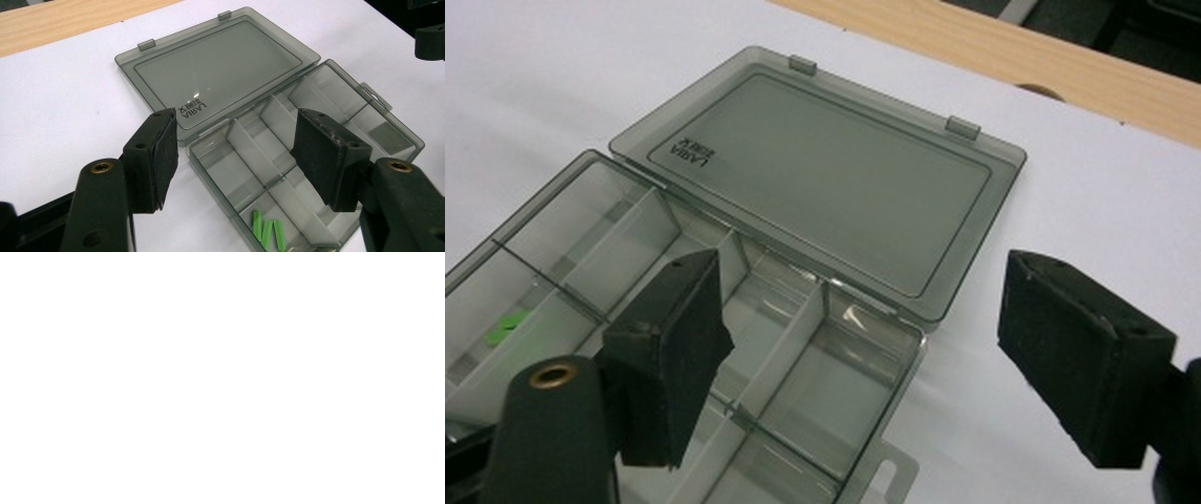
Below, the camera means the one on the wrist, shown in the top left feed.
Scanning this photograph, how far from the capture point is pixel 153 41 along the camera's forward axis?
265 mm

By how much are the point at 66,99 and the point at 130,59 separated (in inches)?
3.02

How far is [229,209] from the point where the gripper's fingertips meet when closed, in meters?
0.090

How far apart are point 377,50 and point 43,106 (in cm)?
44.3

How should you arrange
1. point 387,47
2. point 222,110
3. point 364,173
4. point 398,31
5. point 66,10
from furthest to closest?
point 398,31, point 387,47, point 66,10, point 222,110, point 364,173

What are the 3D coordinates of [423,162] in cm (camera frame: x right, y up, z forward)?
(23.5, -4.2, 26.5)

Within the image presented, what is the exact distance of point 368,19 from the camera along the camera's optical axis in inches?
15.16

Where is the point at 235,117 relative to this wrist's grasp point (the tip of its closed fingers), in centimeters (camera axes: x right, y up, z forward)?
(0.7, 0.3, 9.9)

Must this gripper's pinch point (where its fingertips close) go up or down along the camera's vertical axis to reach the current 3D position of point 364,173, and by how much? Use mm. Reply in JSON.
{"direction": "down", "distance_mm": 20}

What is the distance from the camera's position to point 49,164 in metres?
0.197

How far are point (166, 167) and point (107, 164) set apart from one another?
0.023 metres

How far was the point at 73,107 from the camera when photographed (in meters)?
0.225

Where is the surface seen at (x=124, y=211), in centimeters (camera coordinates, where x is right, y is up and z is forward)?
(-2.4, -2.1, 5.5)

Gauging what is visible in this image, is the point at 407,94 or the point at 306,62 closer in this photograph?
the point at 306,62

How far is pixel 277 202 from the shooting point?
0.210 m

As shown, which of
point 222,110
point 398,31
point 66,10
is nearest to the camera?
point 222,110

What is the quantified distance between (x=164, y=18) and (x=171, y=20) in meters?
0.010

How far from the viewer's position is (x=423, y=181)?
0.063m

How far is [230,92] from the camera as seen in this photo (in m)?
0.257

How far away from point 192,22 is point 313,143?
0.894 ft

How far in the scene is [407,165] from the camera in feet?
0.229

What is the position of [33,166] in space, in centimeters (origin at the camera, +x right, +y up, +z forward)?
(-16.3, -3.5, 19.4)

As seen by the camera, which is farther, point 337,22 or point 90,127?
point 337,22

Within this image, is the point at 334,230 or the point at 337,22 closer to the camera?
the point at 334,230

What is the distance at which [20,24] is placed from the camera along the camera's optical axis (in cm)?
28.6

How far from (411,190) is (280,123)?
0.171 metres

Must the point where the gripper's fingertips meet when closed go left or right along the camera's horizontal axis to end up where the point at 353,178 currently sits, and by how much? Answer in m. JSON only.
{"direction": "right", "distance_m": 0.039}
